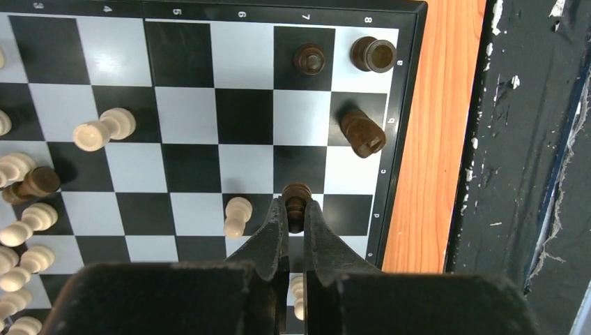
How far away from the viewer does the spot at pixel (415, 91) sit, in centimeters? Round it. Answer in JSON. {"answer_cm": 18}
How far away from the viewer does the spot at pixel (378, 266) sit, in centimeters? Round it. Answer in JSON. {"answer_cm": 22}
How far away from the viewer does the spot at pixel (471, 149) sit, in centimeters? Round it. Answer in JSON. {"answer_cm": 20}
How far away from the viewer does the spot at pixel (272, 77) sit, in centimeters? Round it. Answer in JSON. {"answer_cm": 16}
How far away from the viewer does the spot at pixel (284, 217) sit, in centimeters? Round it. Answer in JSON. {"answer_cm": 12}
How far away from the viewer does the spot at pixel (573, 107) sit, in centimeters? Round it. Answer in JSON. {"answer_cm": 19}
